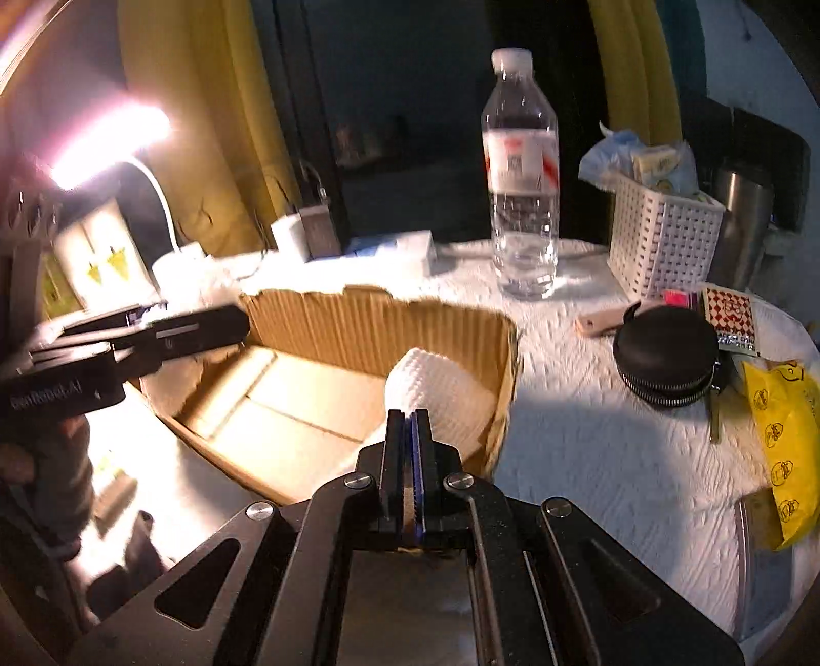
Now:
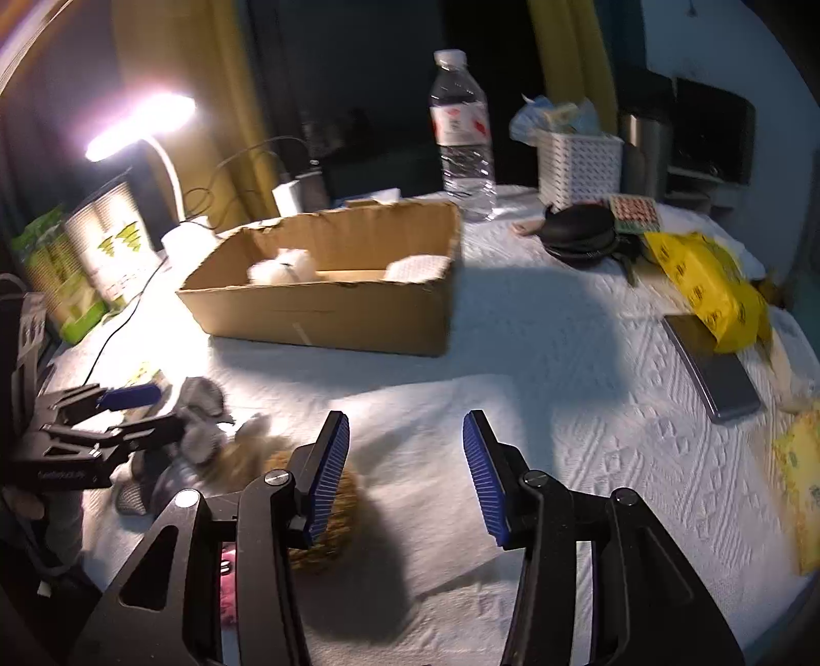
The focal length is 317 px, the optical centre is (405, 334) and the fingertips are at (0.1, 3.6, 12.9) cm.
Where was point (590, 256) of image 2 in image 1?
[678, 403]
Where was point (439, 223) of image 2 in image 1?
[479, 343]
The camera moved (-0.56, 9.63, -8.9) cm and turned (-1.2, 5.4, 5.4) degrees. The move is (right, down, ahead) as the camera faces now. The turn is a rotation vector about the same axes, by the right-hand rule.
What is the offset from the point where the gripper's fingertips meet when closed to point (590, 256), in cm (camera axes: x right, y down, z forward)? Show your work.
Same point in image 1: (678, 403)
Lens distortion: too large to triangulate
Depth ≈ 25.0 cm
Right of the camera ≈ 17.1 cm
Down from the camera ≈ -7.2 cm
From the fingertips = (right, down, depth) − fingertips = (17.1, -7.2, 25.0) − (0.1, 3.6, 12.9) = (17.0, -10.8, 12.1) cm
Would closing now pinch that exact spot? no
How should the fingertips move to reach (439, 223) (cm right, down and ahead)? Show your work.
Same point in image 1: (479, 343)
Lens distortion: small
Without the rotation = (479, 343) rotated by (1.2, -5.4, -5.4) degrees = (448, 331)
Parallax in y = 331 − 223 = 108 px
Pixels from centre = 331 − 334 = -3 px
Depth = (focal length × move down − pixels from centre × move ahead) / parallax = (317 × 9.63 − (-3) × (-8.9)) / 108 = (3052.71 − 26.7) / 108 = 3026.01 / 108 = 28.0 cm
Right of the camera ≈ 3.1 cm
Down from the camera ≈ -10.3 cm
From the fingertips = (right, down, depth) − fingertips = (3.1, -10.3, 28.0) − (0.1, 3.6, 12.9) = (3.0, -13.9, 15.1) cm
Would closing now pinch that exact spot? no
